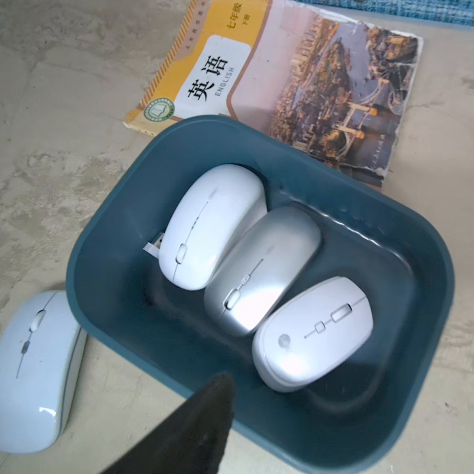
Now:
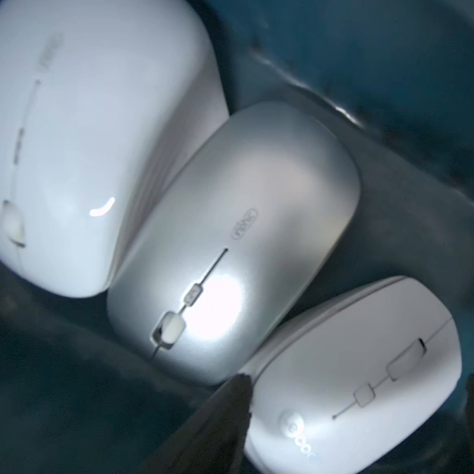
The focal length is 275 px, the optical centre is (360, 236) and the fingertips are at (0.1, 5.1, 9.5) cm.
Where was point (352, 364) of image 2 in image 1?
[313, 313]
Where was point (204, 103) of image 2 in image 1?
[258, 208]
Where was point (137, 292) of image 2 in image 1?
[222, 282]
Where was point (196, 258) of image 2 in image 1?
[248, 268]
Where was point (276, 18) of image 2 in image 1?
[288, 178]
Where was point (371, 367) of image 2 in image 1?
[322, 314]
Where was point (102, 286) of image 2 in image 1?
[204, 285]
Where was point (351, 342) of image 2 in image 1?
[314, 305]
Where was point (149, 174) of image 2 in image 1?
[234, 235]
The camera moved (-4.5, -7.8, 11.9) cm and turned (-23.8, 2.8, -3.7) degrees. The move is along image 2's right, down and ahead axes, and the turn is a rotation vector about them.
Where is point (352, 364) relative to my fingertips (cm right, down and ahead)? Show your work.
Match in image 1: (313, 313)
Lens distortion: small
Without the rotation = (313, 313) rotated by (23.8, -2.8, 3.7) degrees = (299, 193)
Shift in y = 193 − 364 = -171 px
Pixels from centre = 193 − 236 = -43 px
Depth = (focal length × move down − pixels from centre × move ahead) ÷ shift = (275 × (-7.8) − (-43) × 11.9) ÷ (-171) = (-2145 − (-511.7)) ÷ (-171) = -1633.3 ÷ (-171) = 9.6 cm
Right of the camera ≈ -0.3 cm
Down from the camera ≈ 4.1 cm
From the fingertips = (right, down, depth) − fingertips = (-0.3, 4.1, 9.6) − (0.1, 5.1, 9.5) = (-0.4, -1.0, 0.1) cm
If I closed now, would that point be between the fingertips? yes
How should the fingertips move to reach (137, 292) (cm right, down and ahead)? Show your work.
Match in image 1: (222, 282)
Lens distortion: small
Without the rotation = (222, 282) rotated by (23.8, -2.8, 3.7) degrees = (202, 155)
Shift in y = 155 − 292 = -137 px
Pixels from centre = 155 − 236 = -81 px
Depth = (focal length × move down − pixels from centre × move ahead) ÷ shift = (275 × (-7.8) − (-81) × 11.9) ÷ (-137) = (-2145 − (-963.9)) ÷ (-137) = -1181.1 ÷ (-137) = 8.6 cm
Right of the camera = (x − centre x) × depth ÷ focal length = (137 − 360) × 8.6 ÷ 275 = -7.0 cm
Down from the camera = (y − centre y) × depth ÷ focal length = (292 − 236) × 8.6 ÷ 275 = 1.8 cm
From the fingertips = (right, down, depth) − fingertips = (-7.0, 1.8, 8.6) − (0.1, 5.1, 9.5) = (-7.1, -3.3, -0.9) cm
If I closed now, would that point be between the fingertips? no
